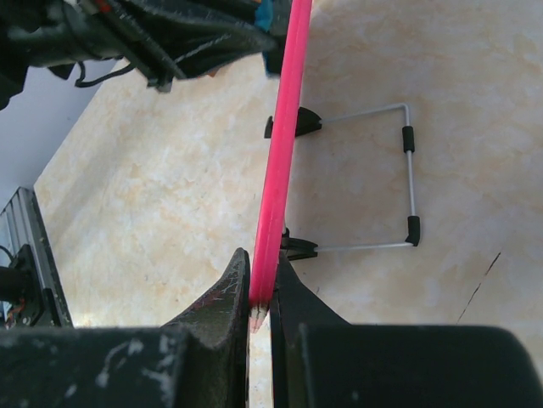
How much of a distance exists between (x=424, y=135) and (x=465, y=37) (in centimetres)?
11.1

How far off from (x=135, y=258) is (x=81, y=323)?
14.7 cm

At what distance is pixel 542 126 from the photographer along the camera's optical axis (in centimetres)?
30.2

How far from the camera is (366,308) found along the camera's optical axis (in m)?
0.336

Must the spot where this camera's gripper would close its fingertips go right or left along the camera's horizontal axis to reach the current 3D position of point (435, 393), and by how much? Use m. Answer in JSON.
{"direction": "right", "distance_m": 0.016}

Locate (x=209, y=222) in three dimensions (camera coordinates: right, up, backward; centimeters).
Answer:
(-8.3, -2.4, -48.8)

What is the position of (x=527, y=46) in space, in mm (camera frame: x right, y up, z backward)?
(233, 144, -329)

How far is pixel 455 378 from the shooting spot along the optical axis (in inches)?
1.22

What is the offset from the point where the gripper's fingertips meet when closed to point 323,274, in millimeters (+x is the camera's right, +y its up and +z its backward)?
(55, -50, -222)

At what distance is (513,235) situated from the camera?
288 mm

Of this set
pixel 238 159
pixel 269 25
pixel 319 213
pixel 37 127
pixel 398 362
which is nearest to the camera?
pixel 398 362

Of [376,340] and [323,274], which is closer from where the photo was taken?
[376,340]

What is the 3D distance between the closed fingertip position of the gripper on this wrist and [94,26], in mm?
195

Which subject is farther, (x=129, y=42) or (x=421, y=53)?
(x=421, y=53)

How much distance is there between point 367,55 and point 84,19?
11.96 inches

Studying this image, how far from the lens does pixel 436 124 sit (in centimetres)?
35.5

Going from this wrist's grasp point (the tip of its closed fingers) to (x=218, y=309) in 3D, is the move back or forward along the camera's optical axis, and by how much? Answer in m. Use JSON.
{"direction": "back", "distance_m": 0.064}

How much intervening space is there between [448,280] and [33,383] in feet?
1.069

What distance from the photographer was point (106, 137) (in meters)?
0.735

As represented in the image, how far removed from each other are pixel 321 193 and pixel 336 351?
37.6 cm

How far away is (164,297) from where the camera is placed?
491mm

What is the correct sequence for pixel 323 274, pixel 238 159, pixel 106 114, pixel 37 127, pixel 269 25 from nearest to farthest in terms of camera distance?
pixel 269 25
pixel 323 274
pixel 238 159
pixel 106 114
pixel 37 127

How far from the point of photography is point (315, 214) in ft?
1.312

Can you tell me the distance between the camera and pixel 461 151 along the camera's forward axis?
0.333 m

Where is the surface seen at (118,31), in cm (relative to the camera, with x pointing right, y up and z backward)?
(-10.3, 11.6, -24.6)

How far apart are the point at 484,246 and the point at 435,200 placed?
0.189 feet

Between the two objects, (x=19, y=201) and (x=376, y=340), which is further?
(x=19, y=201)
